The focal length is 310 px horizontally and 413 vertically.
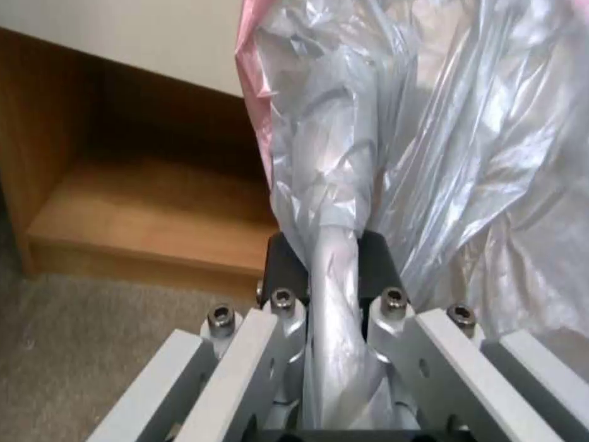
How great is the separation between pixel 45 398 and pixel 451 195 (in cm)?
46.9

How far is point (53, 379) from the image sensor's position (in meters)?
0.38

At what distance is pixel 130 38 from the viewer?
30.8 cm

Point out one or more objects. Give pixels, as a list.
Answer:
- garbage bag [333,278]

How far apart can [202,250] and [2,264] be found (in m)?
0.29

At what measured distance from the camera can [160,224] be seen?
0.49 meters

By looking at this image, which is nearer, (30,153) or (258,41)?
(258,41)

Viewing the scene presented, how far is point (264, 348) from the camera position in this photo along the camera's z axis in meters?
0.08

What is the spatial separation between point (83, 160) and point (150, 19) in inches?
12.76

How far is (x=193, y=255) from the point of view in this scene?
47.4 centimetres

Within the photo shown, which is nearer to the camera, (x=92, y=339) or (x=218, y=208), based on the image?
(x=92, y=339)

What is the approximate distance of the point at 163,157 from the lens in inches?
23.46

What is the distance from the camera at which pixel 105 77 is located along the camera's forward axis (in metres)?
0.61

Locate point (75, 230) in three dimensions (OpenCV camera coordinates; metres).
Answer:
(-0.318, 0.010, 0.441)

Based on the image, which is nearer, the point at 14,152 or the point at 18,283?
the point at 14,152

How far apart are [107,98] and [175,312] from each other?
0.38 meters

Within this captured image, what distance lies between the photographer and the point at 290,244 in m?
0.12

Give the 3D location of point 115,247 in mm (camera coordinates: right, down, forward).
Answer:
(-260, 29, 444)
